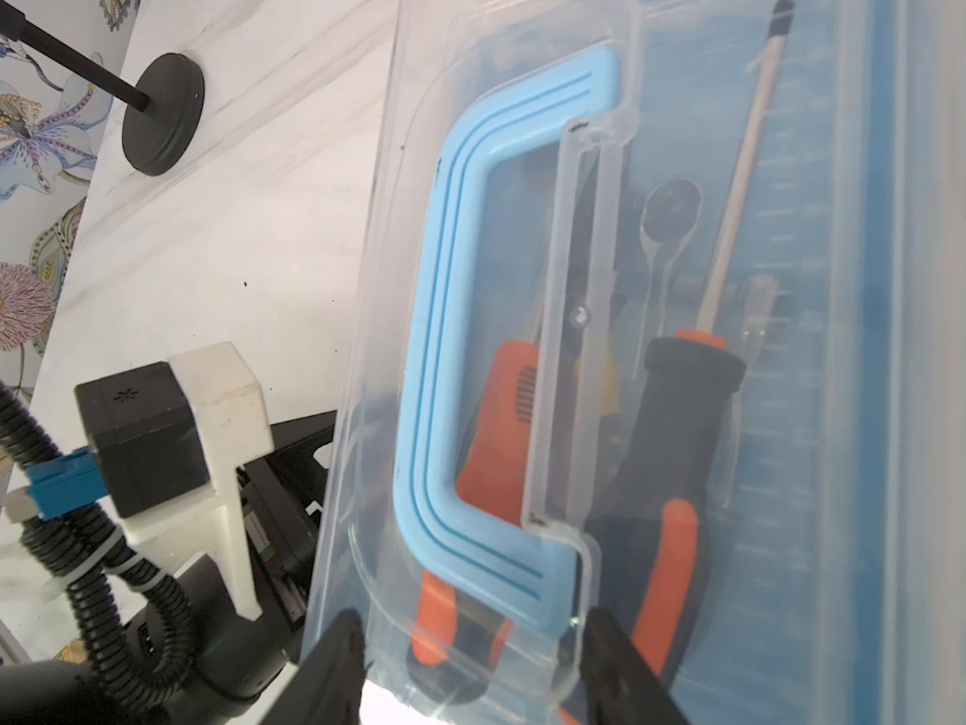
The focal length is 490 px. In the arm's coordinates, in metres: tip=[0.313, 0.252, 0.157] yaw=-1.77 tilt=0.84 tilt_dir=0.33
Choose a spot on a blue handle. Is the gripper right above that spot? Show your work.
Blue handle: at (446, 328)
Going straight down, the gripper lands at: (623, 553)
Offset right in the picture ≈ -0.015 m
Offset up in the picture ≈ 0.066 m
Picture right, in the arm's axes = (cos(yaw), sin(yaw)) = (cos(-1.77), sin(-1.77)) = (-0.198, -0.980)
Picture up, in the arm's axes = (-sin(yaw), cos(yaw)) = (0.980, -0.198)
Move = offset right × picture right + offset up × picture up = -0.015 × (-0.198, -0.980) + 0.066 × (0.980, -0.198) = (0.068, 0.002) m
New position = tip + move = (0.313, 0.252) + (0.068, 0.002) = (0.381, 0.254) m
Distance to move = √(0.068² + 0.002²) = 0.068 m
Lined up (within 0.02 m)? 0.068 ≥ 0.02, so no
